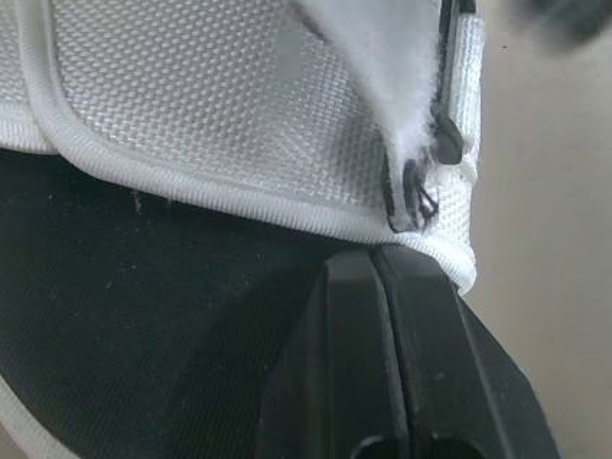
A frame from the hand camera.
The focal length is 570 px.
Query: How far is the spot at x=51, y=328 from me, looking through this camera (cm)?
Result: Maybe 9.2 cm.
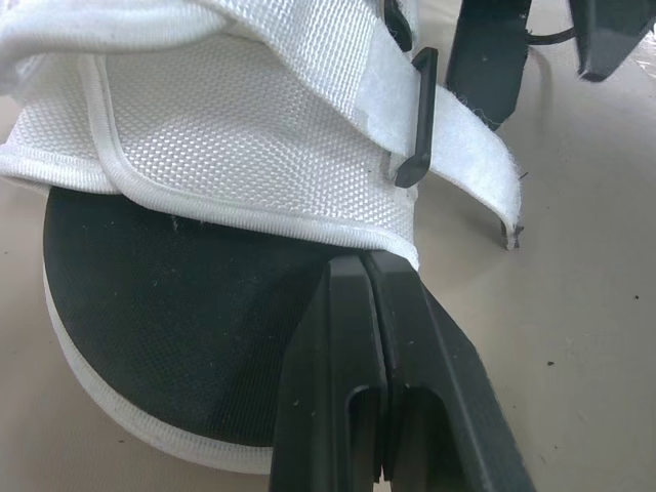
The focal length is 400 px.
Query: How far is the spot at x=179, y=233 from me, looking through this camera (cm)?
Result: Maybe 9.6 cm.
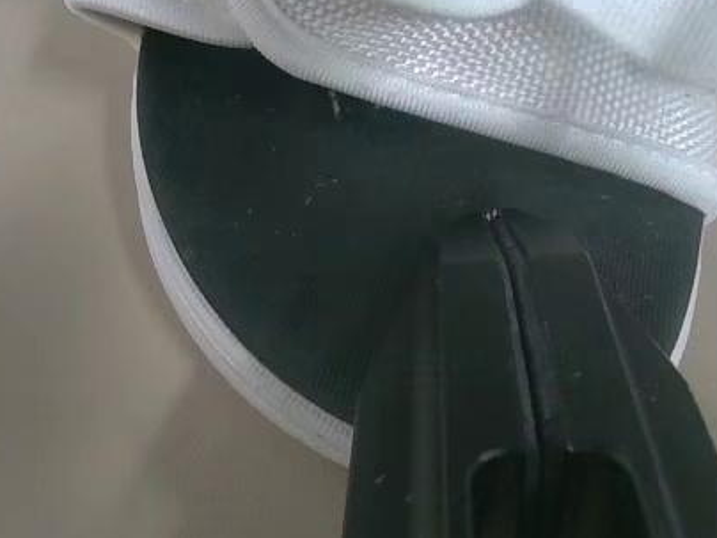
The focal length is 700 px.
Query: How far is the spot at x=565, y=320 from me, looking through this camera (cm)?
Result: Maybe 6.4 cm.
